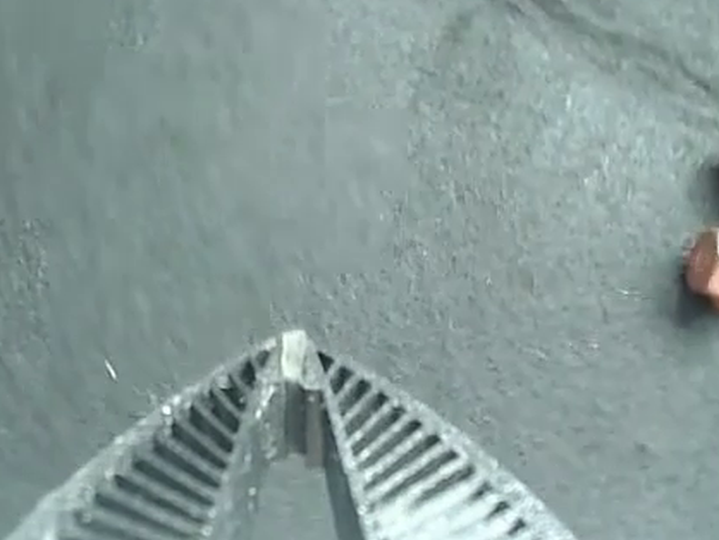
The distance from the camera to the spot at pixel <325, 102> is 6.9in.
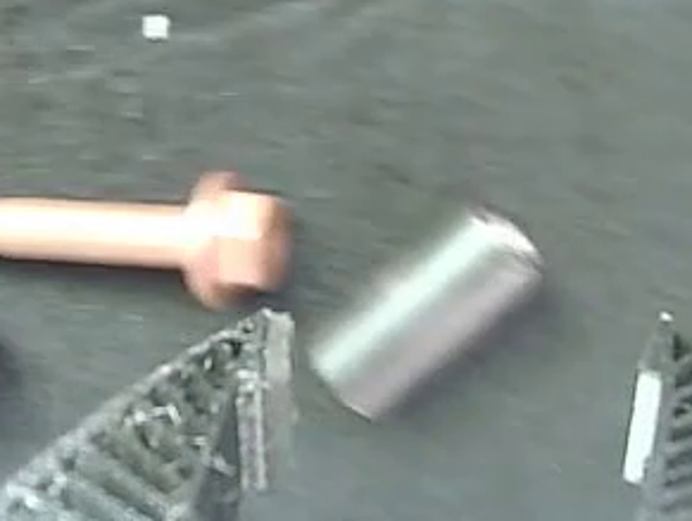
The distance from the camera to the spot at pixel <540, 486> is 6.9in.
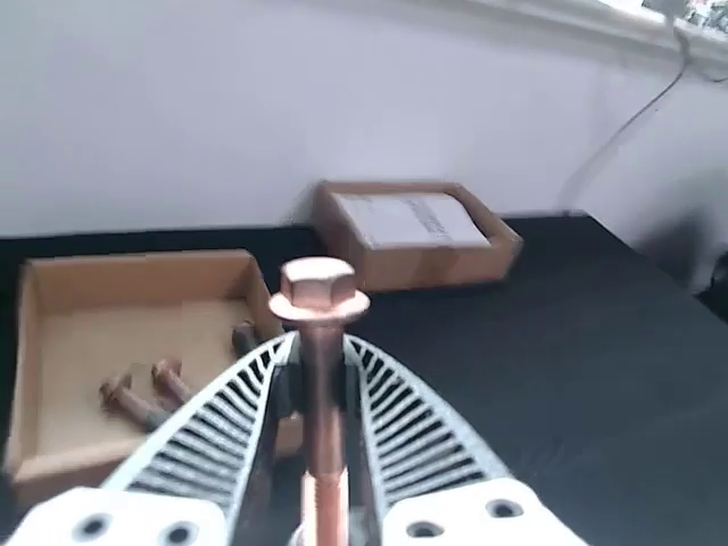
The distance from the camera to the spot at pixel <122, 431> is 12.2in.
